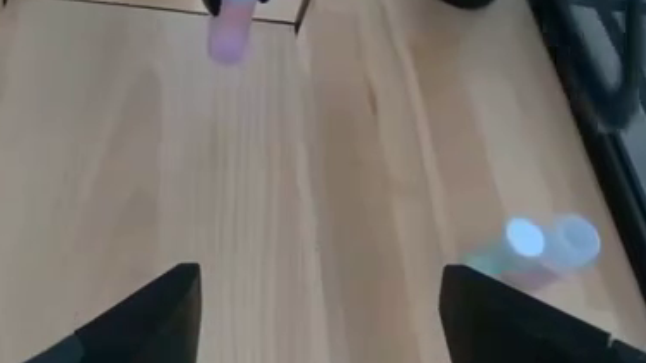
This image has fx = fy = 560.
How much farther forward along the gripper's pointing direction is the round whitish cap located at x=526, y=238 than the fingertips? 8.7 in
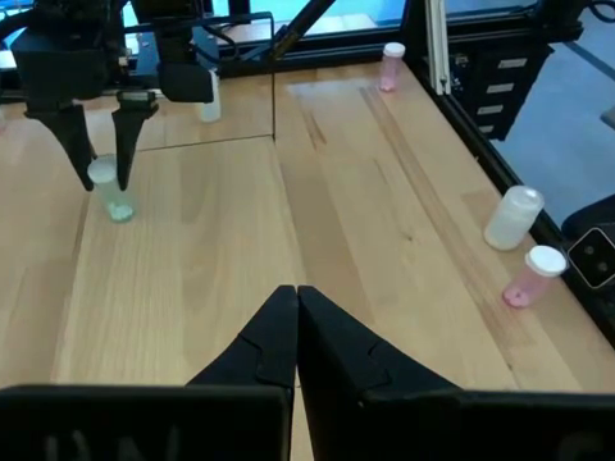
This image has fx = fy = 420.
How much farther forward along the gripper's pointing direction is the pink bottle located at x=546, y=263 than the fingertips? 8.1 in
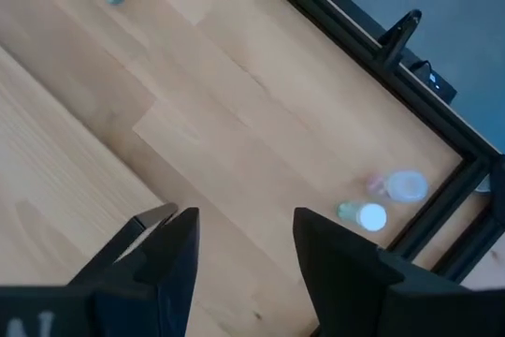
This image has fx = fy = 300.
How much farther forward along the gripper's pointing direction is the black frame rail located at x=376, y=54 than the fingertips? 10.6 in
